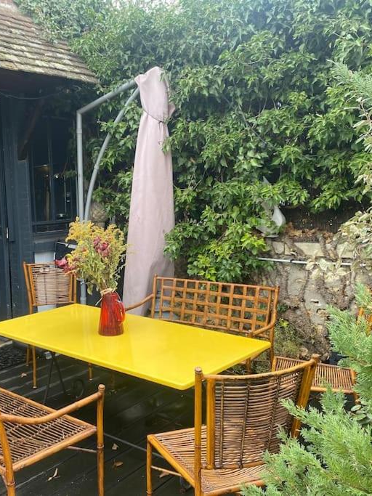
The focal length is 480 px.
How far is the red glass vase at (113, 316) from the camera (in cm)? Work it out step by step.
Edges: (113, 290), (110, 336)
Real size ≈ 27.6 cm
Apparent size = √((113 - 110)² + (336 - 290)²) = 46 px
Distance from the camera = focal length · real size / apparent size = 480 · 27.6 / 46 = 288.0 cm
